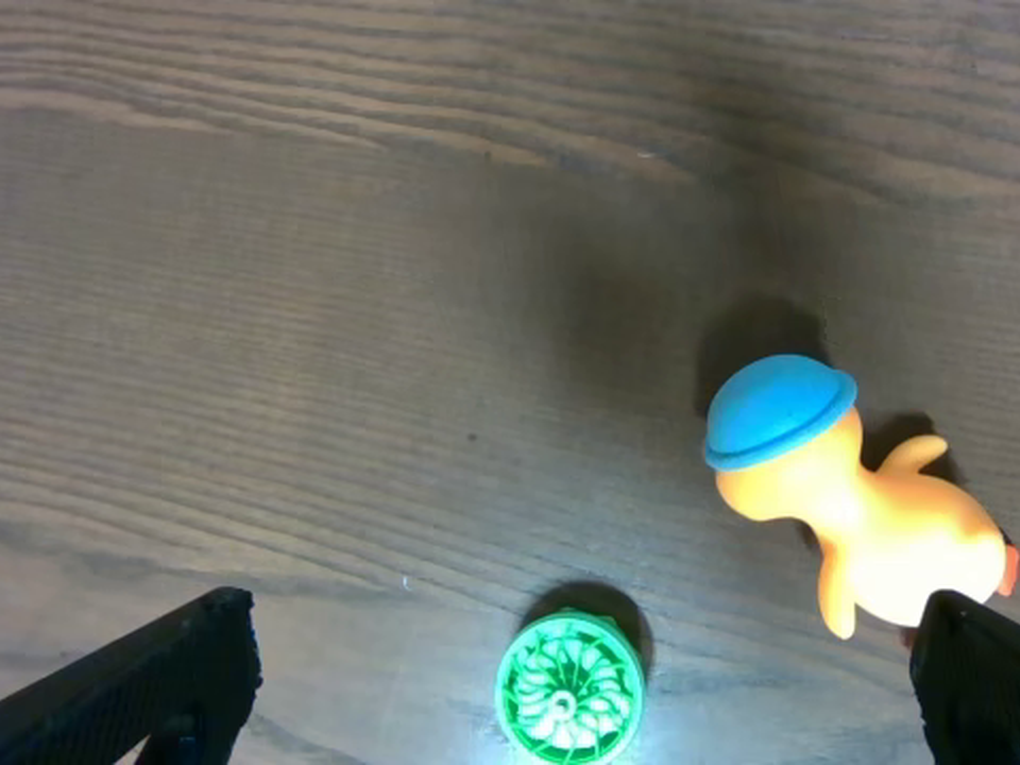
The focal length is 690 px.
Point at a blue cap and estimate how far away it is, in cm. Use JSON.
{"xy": [785, 396], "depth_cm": 21.4}
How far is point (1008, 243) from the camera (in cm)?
26.1
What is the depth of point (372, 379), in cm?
28.4
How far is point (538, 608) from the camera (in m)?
0.263
